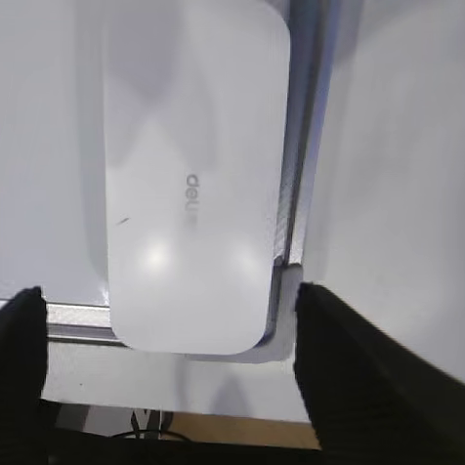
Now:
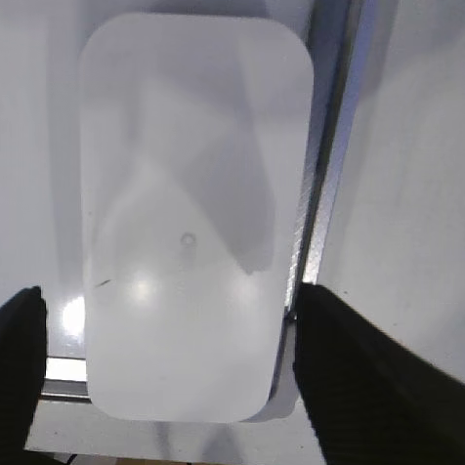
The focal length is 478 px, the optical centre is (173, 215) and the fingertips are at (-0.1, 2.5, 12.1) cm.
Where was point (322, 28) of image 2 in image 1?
[300, 0]
